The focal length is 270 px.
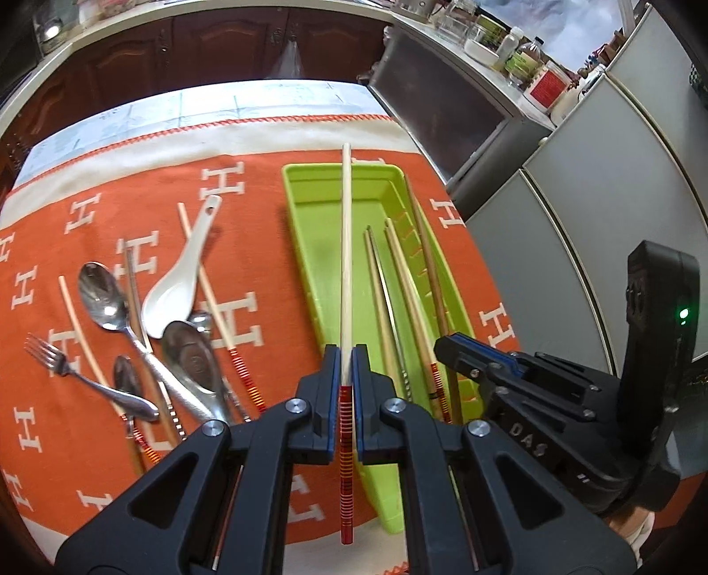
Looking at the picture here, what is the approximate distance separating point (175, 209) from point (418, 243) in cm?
23.6

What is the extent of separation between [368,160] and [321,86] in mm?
209

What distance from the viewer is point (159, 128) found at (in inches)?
10.19

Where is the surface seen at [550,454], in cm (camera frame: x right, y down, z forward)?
(7.3, 6.4, 6.2)

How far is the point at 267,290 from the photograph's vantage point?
217 mm

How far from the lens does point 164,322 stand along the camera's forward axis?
17.1 cm

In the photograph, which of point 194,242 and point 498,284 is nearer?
point 194,242

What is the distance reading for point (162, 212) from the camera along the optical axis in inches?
8.44

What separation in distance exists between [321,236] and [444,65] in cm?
70.3

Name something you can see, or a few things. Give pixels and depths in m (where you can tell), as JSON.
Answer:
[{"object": "white ceramic spoon", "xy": [176, 288], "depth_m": 0.185}, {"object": "pale chopstick", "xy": [346, 247], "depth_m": 0.145}, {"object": "green tray", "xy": [309, 207], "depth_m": 0.259}, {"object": "white refrigerator", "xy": [588, 186]}, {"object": "orange cloth", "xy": [248, 186], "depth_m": 0.253}, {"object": "fork", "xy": [61, 361]}]

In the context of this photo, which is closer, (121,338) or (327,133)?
(121,338)

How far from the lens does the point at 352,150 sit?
0.318 m

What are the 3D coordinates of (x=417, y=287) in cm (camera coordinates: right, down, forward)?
(6.7, 0.9, 25.1)

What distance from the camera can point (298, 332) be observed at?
0.210m

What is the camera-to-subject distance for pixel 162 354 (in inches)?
6.65

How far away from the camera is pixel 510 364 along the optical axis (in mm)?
133

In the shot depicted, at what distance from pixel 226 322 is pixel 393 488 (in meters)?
0.193
